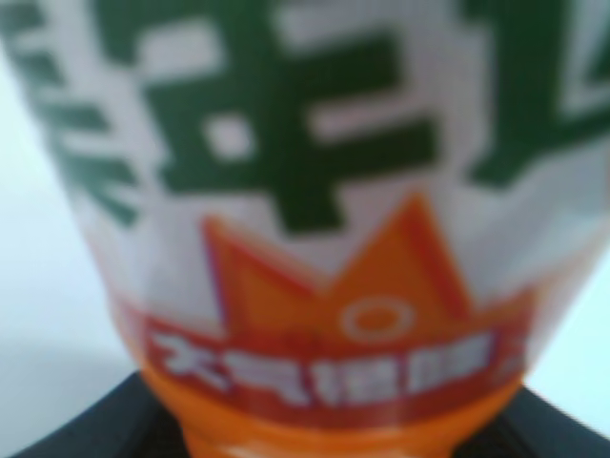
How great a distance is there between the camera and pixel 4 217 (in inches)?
9.21

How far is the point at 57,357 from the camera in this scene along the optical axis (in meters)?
0.183

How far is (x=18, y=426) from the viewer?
0.539 feet

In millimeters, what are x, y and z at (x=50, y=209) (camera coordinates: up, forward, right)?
(2, 240, -129)

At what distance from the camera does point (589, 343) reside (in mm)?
195

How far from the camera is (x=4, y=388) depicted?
17.4cm

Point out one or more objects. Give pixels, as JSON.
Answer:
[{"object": "white-and-orange label", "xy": [315, 219]}]

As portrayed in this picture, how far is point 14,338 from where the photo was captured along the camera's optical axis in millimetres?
189

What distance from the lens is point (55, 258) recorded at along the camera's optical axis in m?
0.218

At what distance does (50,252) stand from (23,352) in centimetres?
5.1

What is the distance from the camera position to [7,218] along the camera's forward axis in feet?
0.768

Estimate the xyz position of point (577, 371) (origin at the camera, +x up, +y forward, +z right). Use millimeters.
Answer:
(-63, 189, 109)
